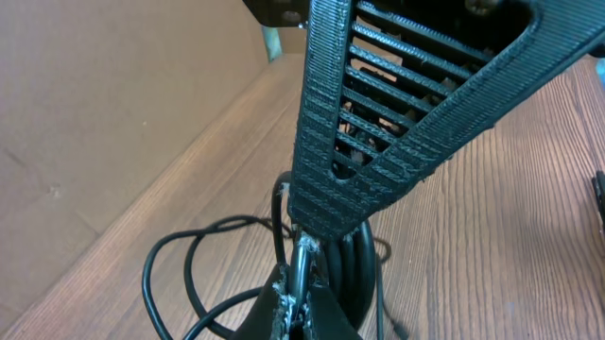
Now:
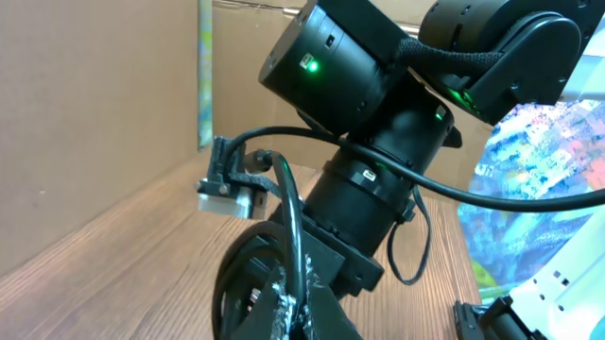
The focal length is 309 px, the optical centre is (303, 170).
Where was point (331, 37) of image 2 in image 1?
out of view
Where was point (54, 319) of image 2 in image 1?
[182, 224]
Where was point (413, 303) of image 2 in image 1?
[535, 180]
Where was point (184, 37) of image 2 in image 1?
out of view
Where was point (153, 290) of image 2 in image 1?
[254, 195]
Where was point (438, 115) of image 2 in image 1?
moved
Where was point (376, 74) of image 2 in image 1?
out of view
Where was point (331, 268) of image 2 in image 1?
moved
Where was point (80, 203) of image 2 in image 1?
[177, 130]
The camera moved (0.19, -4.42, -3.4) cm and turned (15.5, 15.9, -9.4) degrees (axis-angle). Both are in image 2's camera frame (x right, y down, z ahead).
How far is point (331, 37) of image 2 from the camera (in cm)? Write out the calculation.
Match in image 1: out of view, so can't triangulate
Depth by eye ≈ 16.1 cm
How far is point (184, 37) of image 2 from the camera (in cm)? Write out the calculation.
Match in image 1: out of view, so can't triangulate
Depth by eye ≈ 80.3 cm
